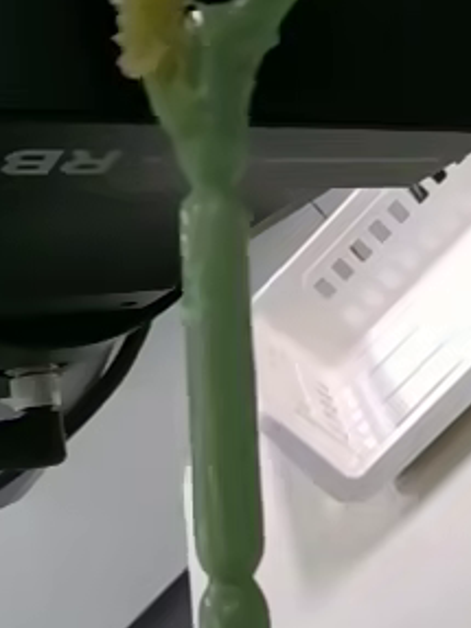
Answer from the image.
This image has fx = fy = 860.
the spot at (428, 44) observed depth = 0.118 meters
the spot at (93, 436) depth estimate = 2.474 meters
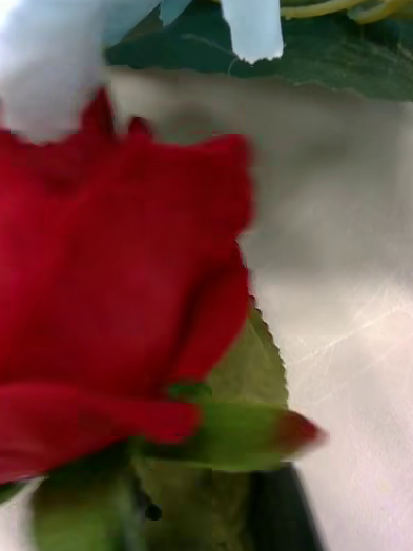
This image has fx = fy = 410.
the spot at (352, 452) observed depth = 0.109 meters
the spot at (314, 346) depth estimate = 0.111 meters
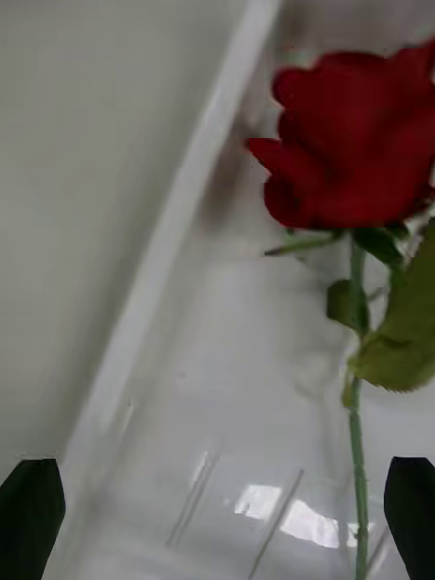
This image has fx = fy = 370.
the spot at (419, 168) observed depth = 0.119 meters
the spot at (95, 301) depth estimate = 0.196 meters
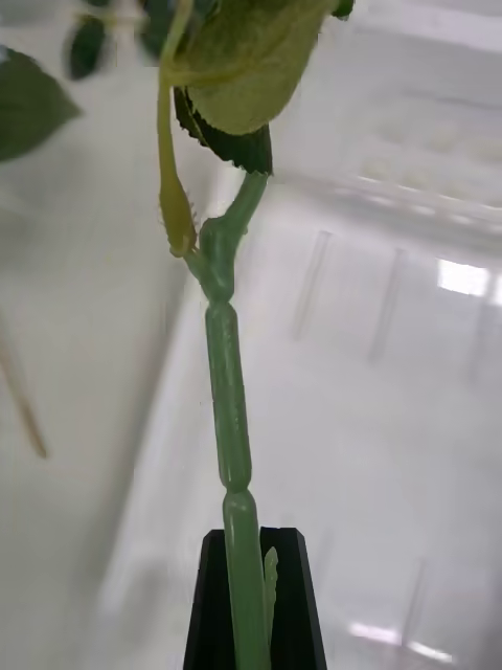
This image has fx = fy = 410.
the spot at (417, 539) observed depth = 0.233 meters
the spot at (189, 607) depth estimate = 0.252 meters
